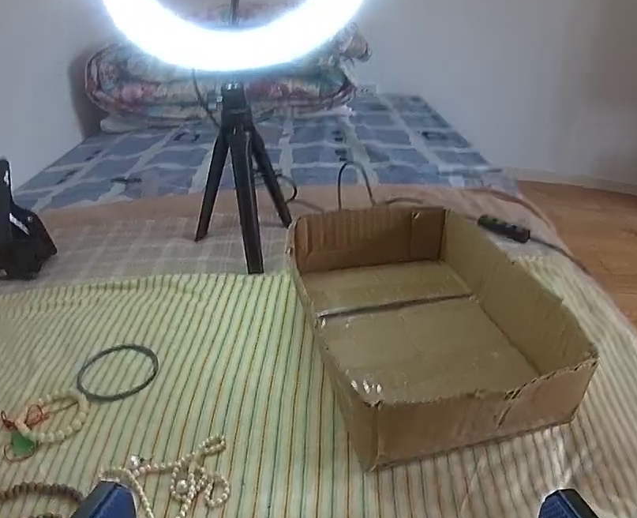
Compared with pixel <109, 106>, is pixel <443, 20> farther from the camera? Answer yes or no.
Yes.

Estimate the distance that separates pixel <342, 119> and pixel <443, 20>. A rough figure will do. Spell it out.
Seven hundred seventeen millimetres.

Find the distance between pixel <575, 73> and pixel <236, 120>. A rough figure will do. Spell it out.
One thousand six hundred seventy-three millimetres.

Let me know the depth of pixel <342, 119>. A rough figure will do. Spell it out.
One thousand two hundred forty-three millimetres.

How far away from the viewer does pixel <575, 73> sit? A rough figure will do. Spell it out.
One thousand six hundred eighteen millimetres.

